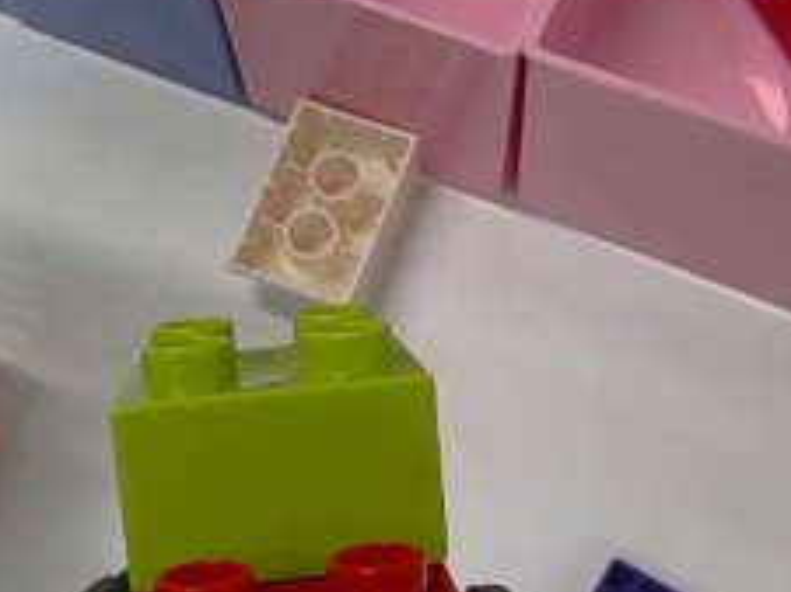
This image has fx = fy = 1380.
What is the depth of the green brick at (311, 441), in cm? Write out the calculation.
Physical span ≈ 3.1 cm
Edges: (115, 463), (436, 428)
Apparent span = sqrt((436 - 115)^2 + (463 - 428)^2) = 323 px
Distance from the camera = focal length * physical span / apparent span = 1380 * 3.1 / 323 = 13.2 cm
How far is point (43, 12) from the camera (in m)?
0.36
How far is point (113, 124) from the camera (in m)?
0.36
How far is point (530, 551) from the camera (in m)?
0.33
